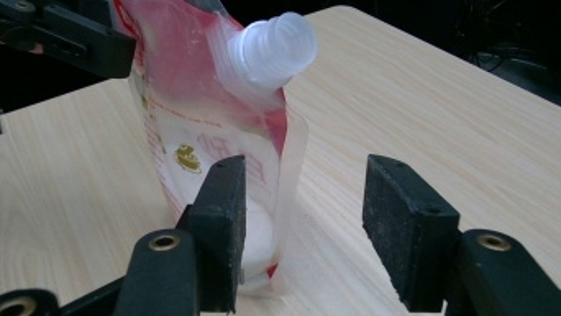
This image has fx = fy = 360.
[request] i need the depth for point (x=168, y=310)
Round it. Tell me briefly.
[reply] Depth: 5 cm.
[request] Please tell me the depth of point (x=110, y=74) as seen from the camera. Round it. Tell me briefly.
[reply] About 17 cm from the camera.
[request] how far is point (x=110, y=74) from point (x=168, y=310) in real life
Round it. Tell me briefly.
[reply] Roughly 15 cm.
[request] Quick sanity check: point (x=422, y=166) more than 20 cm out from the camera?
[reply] yes
